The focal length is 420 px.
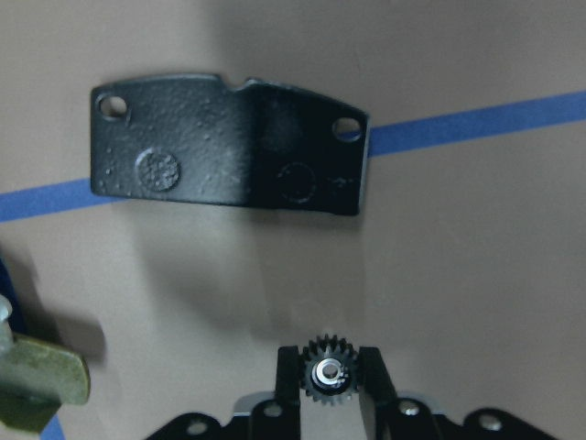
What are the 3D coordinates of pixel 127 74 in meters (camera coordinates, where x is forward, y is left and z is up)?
(0.140, 0.055, 0.048)

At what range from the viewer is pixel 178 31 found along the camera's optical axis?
138 mm

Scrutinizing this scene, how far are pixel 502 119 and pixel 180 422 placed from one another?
0.139 metres

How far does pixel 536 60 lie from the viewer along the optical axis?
0.475 feet

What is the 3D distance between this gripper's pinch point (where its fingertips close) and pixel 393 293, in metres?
0.039

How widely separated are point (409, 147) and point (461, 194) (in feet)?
0.087

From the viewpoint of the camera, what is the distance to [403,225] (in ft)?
0.511

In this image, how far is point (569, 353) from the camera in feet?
0.560

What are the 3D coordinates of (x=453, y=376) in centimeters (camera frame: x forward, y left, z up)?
(17.1, -6.4, -6.2)

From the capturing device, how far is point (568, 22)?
0.468 ft

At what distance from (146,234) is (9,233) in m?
0.048

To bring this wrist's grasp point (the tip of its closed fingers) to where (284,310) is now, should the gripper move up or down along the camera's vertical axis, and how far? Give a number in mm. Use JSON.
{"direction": "up", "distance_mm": 24}

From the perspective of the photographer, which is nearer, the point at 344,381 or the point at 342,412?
the point at 344,381

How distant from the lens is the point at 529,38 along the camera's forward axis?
0.143 metres

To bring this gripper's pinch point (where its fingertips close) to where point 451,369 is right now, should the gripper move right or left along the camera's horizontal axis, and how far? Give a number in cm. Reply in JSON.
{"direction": "right", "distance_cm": 5.0}

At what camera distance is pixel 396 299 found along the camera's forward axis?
16.2cm

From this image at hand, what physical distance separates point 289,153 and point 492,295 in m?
0.096

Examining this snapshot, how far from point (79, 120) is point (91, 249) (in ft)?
0.148

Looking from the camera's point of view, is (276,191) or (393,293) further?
(393,293)

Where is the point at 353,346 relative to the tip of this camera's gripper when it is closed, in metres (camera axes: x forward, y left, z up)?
(0.005, -0.010, 0.009)

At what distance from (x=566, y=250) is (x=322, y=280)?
93mm

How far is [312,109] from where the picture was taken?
136mm

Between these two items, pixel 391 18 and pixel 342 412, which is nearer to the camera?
pixel 391 18

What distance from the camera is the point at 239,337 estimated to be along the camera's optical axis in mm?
162

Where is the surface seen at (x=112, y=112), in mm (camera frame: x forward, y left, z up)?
(135, 58, 35)
